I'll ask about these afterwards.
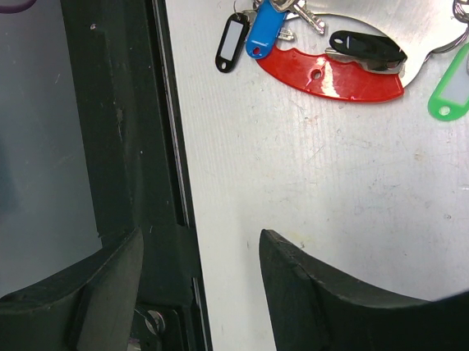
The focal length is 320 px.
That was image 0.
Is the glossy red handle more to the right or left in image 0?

Right

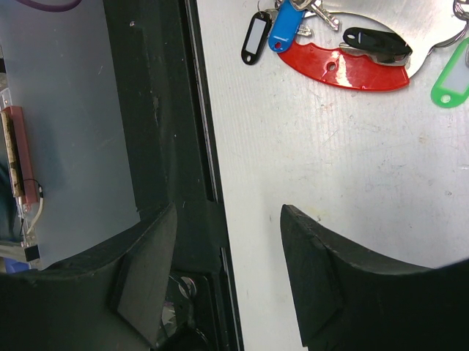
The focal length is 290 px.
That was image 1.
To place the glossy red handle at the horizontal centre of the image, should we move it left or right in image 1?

Left

